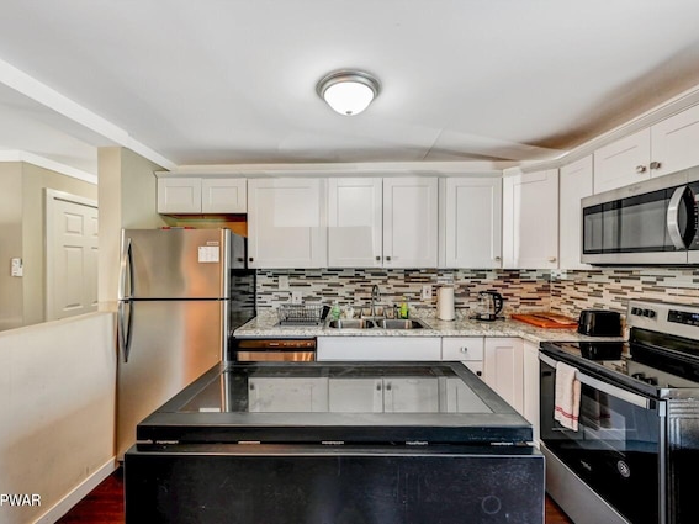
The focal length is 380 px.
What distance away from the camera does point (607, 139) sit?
86.2 inches

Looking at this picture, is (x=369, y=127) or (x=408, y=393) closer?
(x=408, y=393)

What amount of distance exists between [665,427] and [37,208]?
170 inches

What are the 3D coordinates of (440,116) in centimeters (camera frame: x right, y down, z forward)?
(53, -85, 222)

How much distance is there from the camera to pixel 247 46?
1.51 metres

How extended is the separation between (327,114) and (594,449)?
7.11ft

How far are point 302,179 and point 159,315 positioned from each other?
1.45m

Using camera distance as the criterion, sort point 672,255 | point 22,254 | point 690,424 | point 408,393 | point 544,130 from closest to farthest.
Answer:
point 408,393
point 690,424
point 672,255
point 544,130
point 22,254

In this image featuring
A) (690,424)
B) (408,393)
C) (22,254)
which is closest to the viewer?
(408,393)

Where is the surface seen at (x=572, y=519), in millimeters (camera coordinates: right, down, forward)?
(1126, 1302, 1925)

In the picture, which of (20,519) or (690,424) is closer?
(690,424)

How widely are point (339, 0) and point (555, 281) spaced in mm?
2837

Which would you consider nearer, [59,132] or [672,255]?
[672,255]

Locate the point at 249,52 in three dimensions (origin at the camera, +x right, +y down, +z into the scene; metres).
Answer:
(-0.41, -0.87, 1.56)

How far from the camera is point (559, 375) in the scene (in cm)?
198

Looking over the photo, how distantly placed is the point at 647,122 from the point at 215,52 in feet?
6.83

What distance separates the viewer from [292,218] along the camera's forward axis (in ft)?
9.94

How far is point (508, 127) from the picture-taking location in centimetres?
240

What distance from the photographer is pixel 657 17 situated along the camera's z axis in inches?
53.2

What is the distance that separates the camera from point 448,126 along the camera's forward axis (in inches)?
93.7

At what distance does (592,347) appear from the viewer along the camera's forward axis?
2077mm

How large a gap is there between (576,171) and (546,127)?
38cm

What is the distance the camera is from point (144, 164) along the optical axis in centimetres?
287
